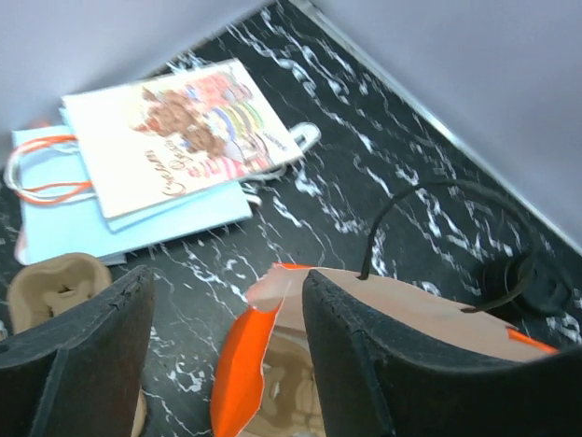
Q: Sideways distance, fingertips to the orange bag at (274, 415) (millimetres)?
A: 47 millimeters to the right.
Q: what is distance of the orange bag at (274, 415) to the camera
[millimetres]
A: 438 millimeters.
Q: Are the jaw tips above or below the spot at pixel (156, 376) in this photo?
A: Above.
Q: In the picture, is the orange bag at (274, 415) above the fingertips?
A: No.
